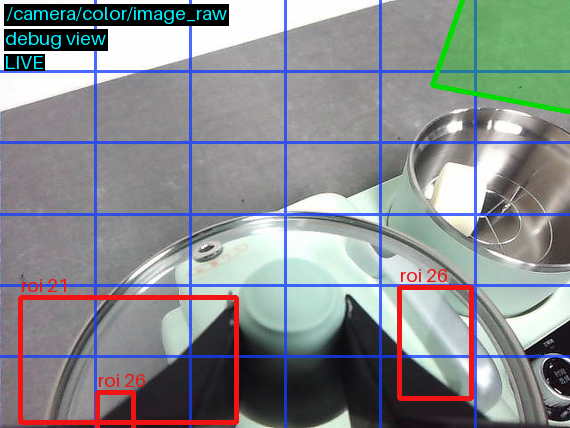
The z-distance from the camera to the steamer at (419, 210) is 30 centimetres.
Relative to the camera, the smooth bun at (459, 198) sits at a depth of 32 centimetres.
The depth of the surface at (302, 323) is 10 centimetres.
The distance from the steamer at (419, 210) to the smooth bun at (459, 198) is 4 centimetres.
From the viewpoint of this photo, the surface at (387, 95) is 58 centimetres away.
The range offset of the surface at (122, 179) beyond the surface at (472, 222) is 15 centimetres.
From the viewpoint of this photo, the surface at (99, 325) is 15 centimetres away.
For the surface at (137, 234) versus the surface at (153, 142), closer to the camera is the surface at (137, 234).
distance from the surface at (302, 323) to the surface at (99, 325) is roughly 9 centimetres
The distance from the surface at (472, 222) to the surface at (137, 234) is 33 centimetres.
